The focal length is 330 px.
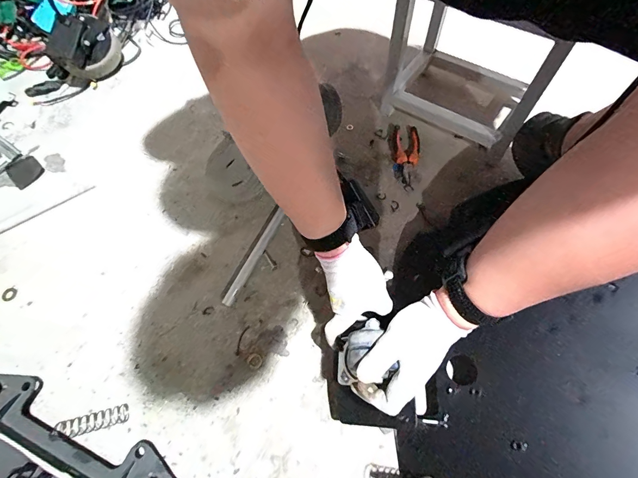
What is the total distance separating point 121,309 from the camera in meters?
0.56

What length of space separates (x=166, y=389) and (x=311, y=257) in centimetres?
30.9

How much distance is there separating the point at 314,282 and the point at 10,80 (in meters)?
0.91

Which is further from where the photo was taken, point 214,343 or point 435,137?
point 435,137

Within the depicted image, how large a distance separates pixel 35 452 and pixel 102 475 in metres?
0.10

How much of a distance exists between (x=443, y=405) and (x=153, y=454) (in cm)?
39.9

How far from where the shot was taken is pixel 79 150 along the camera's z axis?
0.72m

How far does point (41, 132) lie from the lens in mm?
742

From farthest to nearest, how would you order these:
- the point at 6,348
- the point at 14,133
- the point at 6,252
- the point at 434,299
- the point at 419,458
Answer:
the point at 14,133
the point at 6,252
the point at 6,348
the point at 419,458
the point at 434,299

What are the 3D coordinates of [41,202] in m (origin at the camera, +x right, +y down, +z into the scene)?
(-0.546, -0.071, 0.649)

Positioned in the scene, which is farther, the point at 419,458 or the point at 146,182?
the point at 146,182

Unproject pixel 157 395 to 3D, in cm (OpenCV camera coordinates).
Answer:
(-24.4, 23.8, 49.9)

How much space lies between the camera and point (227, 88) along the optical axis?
0.27 m

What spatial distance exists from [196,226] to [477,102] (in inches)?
26.88

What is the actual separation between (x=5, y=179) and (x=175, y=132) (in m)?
0.35

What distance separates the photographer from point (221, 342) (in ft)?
1.75

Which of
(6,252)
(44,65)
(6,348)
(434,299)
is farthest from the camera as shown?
(44,65)

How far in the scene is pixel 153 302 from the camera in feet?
1.85

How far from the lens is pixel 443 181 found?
65.5 cm

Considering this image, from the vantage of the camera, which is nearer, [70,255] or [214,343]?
[214,343]

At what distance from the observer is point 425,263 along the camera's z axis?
0.55m

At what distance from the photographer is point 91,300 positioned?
22.42 inches

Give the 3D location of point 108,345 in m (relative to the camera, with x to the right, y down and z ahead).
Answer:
(-0.341, 0.172, 0.535)
